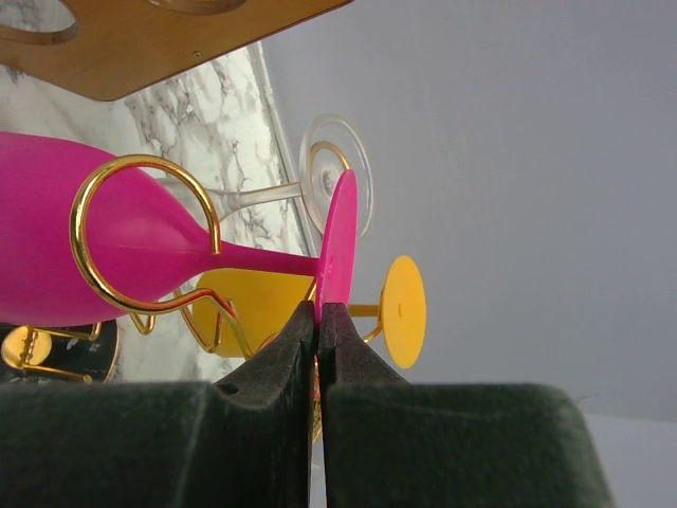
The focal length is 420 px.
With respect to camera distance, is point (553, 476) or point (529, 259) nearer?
point (553, 476)

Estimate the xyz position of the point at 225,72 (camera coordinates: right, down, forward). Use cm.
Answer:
(-15.8, -25.3, 57.0)

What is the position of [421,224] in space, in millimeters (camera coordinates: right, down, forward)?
(124, -47, 637)

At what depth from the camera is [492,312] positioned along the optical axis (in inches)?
25.12

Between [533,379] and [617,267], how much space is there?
220 mm

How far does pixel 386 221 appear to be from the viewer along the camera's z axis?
66.2 centimetres

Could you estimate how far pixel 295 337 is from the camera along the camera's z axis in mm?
105

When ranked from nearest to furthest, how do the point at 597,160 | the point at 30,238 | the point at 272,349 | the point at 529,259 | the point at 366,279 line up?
the point at 272,349
the point at 30,238
the point at 597,160
the point at 529,259
the point at 366,279

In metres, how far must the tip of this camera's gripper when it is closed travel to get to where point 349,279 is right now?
0.034

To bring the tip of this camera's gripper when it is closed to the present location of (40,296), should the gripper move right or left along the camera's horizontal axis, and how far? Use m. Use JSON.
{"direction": "left", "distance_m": 0.099}

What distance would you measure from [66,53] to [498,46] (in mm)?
455

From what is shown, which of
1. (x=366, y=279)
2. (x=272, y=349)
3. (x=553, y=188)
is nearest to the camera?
(x=272, y=349)

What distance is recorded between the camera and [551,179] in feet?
1.738

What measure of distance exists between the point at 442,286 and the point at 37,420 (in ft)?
2.148

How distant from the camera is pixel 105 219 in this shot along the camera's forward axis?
144 millimetres

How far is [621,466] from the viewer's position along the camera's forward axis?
21.09 inches

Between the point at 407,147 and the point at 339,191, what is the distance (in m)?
0.482

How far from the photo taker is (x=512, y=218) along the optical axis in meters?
0.571

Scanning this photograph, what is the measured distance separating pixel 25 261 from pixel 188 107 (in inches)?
16.77

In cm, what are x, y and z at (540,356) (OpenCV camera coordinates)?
(30.3, 15.2, 62.7)

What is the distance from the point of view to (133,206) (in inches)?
5.93

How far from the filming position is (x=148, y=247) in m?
0.150

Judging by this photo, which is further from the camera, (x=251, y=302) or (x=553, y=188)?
(x=553, y=188)

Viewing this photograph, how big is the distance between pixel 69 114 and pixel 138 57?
0.112 metres

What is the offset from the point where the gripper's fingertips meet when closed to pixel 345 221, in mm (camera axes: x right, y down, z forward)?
(9, -31, 11)

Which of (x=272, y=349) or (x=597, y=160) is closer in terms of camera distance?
(x=272, y=349)

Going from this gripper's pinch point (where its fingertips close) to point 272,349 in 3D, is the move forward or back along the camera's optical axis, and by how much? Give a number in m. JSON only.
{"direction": "back", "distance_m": 0.053}
